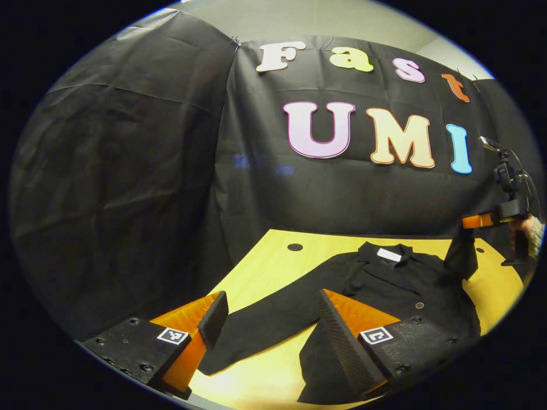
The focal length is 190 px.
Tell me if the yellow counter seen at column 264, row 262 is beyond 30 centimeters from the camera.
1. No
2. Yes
2. Yes

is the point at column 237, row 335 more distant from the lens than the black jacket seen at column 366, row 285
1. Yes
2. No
2. No

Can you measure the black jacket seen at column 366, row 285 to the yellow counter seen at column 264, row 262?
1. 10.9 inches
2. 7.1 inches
1. 10.9 inches

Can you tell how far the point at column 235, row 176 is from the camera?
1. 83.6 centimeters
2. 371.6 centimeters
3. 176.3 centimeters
1. 83.6 centimeters

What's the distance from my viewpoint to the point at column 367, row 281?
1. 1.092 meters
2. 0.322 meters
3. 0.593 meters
2. 0.322 meters

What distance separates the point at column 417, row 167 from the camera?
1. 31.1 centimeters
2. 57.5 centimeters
2. 57.5 centimeters

